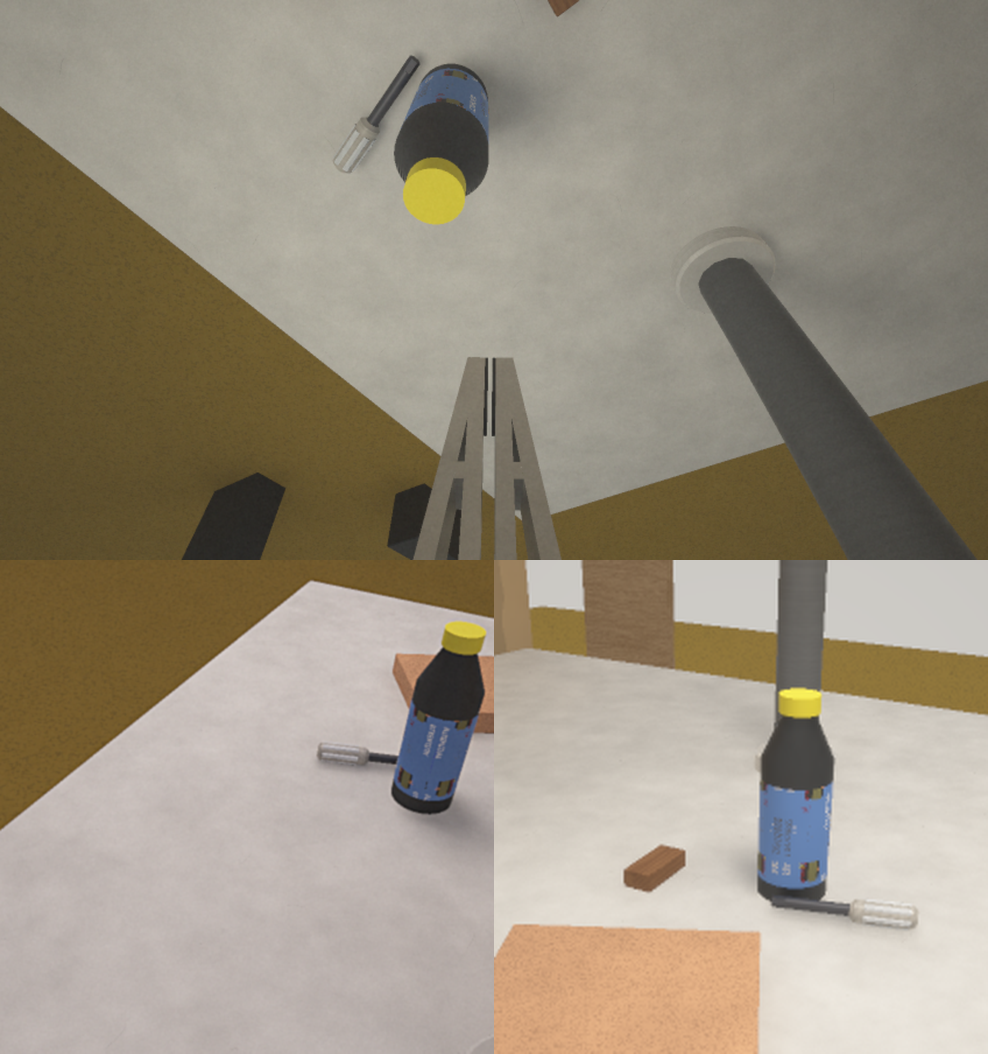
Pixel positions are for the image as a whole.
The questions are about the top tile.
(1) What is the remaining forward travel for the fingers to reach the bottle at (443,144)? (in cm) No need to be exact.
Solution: 16 cm.
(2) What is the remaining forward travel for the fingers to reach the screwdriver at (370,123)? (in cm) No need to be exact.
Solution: 27 cm.
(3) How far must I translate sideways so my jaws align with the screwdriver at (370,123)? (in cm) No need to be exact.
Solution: 9 cm to the left.
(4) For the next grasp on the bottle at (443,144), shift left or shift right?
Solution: Left.
